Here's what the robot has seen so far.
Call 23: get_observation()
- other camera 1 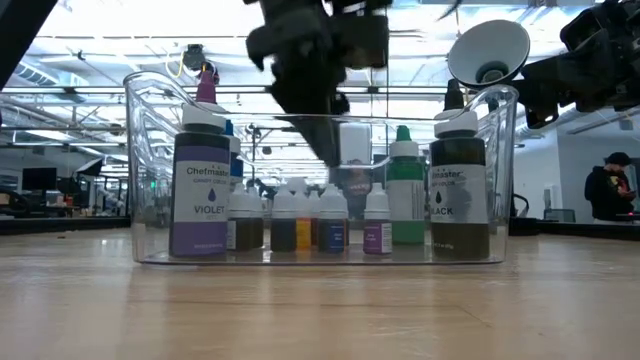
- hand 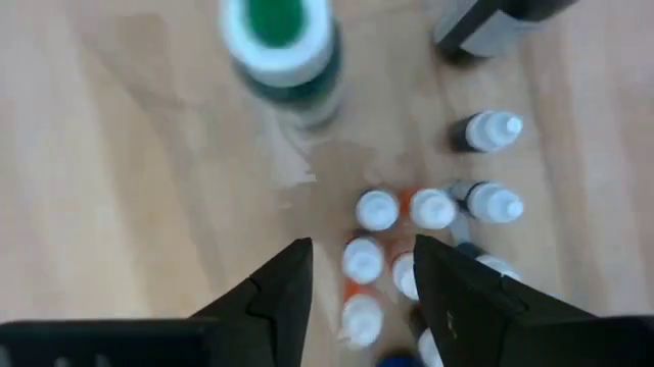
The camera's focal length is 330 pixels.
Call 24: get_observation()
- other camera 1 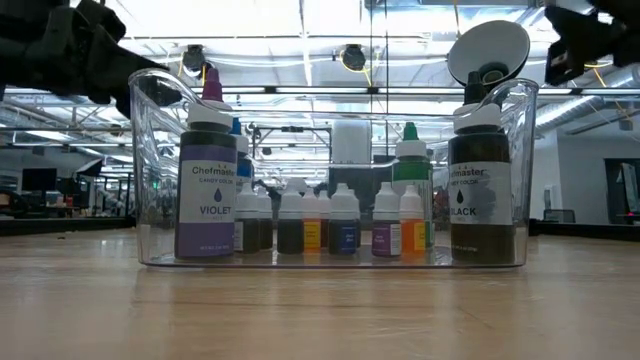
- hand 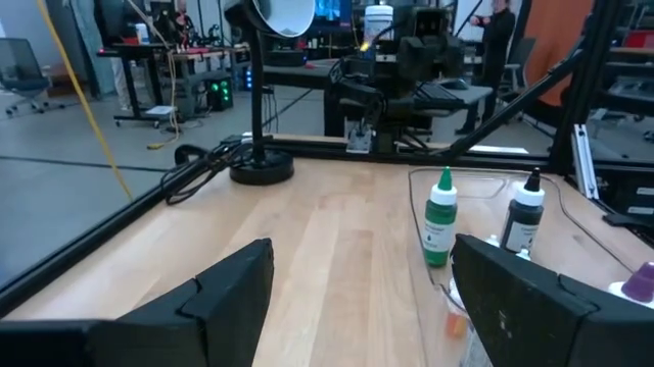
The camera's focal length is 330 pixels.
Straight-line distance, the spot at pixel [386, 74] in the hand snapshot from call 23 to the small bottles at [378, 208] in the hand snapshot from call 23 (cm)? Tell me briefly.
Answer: Estimated: 7.4 centimeters.
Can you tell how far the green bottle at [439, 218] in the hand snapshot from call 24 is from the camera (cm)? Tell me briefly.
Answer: Looks like 37.1 centimeters.
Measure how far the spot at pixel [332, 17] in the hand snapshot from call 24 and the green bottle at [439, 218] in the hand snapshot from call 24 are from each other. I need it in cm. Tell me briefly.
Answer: 153.5 centimeters
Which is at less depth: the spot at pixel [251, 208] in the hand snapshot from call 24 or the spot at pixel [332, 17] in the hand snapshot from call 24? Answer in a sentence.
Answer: The spot at pixel [251, 208] in the hand snapshot from call 24 is closer to the camera.
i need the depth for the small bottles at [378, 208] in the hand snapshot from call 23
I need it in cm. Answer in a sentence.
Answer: It's roughly 16.8 centimeters from the lens.
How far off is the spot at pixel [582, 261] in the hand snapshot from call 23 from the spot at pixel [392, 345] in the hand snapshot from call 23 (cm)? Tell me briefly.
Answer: ~12.2 centimeters
